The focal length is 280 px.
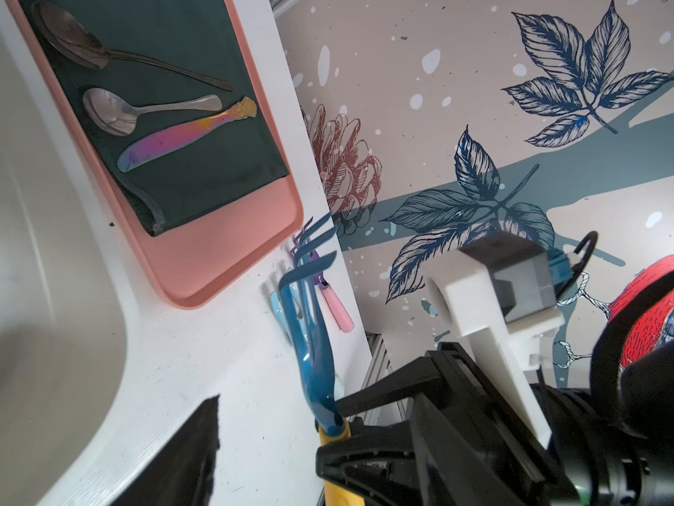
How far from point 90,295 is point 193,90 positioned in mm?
248

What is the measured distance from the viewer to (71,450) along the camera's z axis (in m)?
0.122

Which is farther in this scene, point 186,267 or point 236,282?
point 236,282

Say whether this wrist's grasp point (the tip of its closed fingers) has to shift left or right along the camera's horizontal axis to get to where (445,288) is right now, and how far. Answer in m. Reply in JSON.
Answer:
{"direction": "right", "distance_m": 0.053}

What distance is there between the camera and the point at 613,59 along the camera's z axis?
16.99 inches

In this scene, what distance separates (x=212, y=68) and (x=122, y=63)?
116 mm

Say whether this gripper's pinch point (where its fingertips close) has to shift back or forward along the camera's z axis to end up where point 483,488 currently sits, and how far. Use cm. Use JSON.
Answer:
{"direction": "back", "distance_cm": 3.2}

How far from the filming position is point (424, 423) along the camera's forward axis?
0.286 feet

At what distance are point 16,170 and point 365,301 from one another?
64.8cm

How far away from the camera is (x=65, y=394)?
0.144 metres

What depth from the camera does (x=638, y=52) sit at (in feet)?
1.381

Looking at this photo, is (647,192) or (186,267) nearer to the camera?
(186,267)

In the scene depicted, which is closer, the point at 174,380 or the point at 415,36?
the point at 174,380

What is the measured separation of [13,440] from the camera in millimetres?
132

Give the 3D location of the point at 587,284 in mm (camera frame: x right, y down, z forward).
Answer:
(441, 51, 540)

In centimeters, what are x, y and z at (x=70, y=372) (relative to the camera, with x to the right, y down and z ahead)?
(-15.1, 6.3, 15.0)

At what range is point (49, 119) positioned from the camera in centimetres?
12.4

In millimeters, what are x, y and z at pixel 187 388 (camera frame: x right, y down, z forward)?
(-136, 114, 249)

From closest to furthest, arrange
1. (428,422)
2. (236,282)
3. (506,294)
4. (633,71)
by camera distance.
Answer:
(428,422) → (506,294) → (236,282) → (633,71)

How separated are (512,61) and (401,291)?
442mm

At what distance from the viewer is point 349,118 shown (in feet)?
1.921

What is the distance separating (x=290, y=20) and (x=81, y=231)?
1.990 ft

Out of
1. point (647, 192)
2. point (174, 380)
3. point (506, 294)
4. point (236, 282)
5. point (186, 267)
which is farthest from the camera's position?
point (647, 192)

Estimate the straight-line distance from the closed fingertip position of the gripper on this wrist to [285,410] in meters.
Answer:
0.310

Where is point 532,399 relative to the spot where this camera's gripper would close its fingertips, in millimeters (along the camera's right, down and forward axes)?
(89, 9, 31)

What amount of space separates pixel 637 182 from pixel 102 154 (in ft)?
2.272

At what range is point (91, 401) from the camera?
13.6 centimetres
